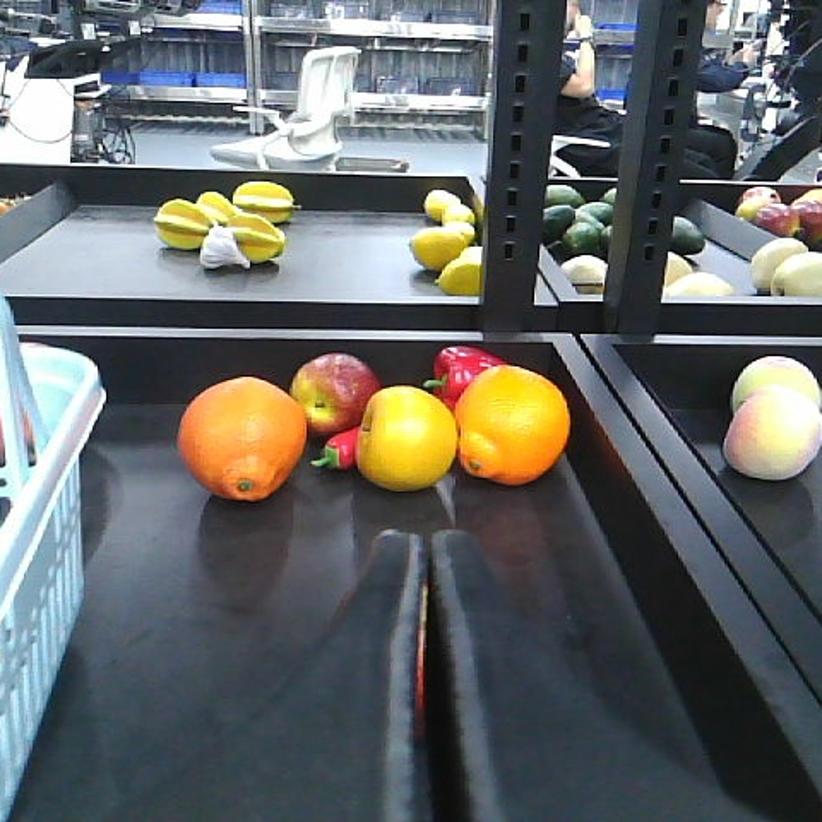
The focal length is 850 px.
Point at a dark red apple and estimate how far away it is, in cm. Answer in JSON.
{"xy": [814, 214], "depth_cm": 145.0}
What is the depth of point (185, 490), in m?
0.672
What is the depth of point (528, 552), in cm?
60.6
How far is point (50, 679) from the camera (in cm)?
42.9
